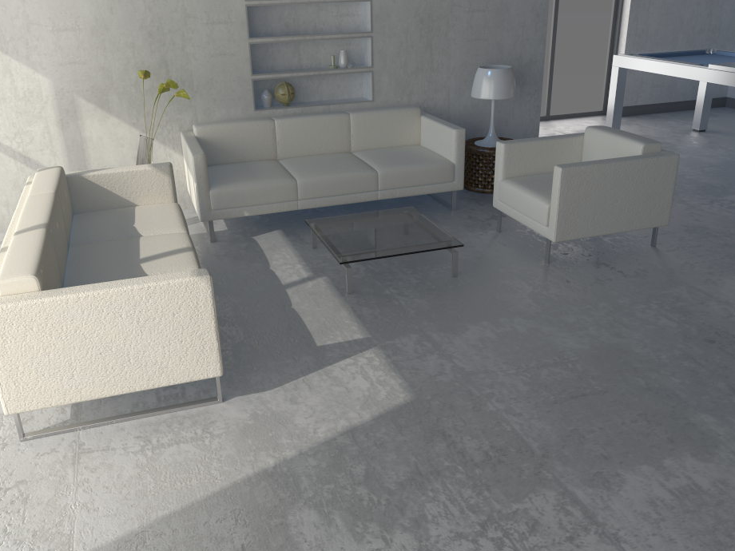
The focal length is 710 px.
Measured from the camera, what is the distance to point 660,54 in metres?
6.84

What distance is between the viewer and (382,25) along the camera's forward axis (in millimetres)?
5333

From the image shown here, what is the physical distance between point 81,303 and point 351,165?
8.95 ft

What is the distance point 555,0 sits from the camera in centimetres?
765

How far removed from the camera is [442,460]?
2532 millimetres

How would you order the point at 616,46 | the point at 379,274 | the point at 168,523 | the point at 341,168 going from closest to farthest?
the point at 168,523 < the point at 379,274 < the point at 341,168 < the point at 616,46

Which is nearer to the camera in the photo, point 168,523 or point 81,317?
point 168,523

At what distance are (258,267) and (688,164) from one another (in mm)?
4088

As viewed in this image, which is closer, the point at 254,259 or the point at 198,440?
the point at 198,440

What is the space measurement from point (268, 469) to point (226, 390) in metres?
0.58

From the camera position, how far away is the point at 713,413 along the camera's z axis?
109 inches

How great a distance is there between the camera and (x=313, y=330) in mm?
3477

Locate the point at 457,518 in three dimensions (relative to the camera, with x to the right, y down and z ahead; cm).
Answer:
(29, 78, 226)

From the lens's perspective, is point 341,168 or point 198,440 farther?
point 341,168

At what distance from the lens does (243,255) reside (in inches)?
175

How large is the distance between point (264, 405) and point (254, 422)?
0.40 feet

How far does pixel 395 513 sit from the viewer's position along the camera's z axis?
2283mm

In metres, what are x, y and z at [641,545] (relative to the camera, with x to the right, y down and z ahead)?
(0.83, 0.82, 2.14)

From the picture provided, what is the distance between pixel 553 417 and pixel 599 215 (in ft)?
5.68

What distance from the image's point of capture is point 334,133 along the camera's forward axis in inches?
207

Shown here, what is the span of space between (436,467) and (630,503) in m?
0.65

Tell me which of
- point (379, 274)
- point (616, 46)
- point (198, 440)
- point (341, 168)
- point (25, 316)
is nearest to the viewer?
point (25, 316)

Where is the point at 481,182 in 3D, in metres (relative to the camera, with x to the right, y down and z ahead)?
(0.91, -0.75, 5.70)
